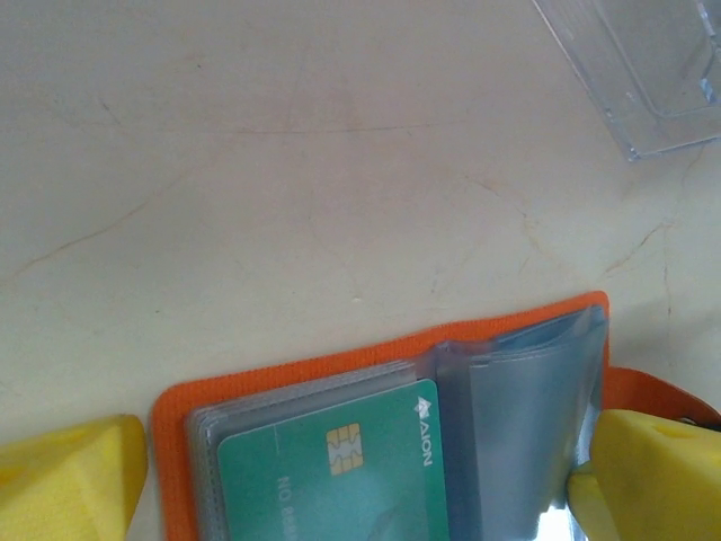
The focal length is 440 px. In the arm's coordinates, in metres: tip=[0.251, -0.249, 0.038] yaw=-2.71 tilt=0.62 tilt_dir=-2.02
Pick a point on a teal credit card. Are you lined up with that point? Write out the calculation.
Teal credit card: pixel (352, 470)
Going straight down, the gripper lands at: (347, 418)
Offset right in the picture: about 0.001 m
Offset up in the picture: about -0.013 m
Picture right, in the arm's axes = (cos(yaw), sin(yaw)) = (cos(-2.71), sin(-2.71)) = (-0.908, -0.418)
Picture up, in the arm's axes = (-sin(yaw), cos(yaw)) = (0.418, -0.908)
Move = offset right * picture right + offset up * picture up = 0.001 * (-0.908, -0.418) + (-0.013) * (0.418, -0.908) = (-0.006, 0.011) m
New position = tip + move = (0.251, -0.249) + (-0.006, 0.011) = (0.245, -0.238) m
Distance to move = sqrt((-0.006)^2 + 0.011^2) = 0.013 m
Lined up (within 0.02 m)? 0.013 < 0.02, so yes
